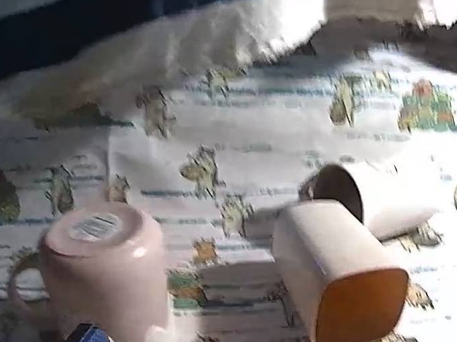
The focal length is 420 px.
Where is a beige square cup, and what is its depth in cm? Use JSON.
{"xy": [346, 288], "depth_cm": 25.1}
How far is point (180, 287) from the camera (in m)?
0.331
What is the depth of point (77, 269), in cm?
20.4
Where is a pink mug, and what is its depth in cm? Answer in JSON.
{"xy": [99, 261], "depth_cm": 20.8}
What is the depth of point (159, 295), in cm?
24.2
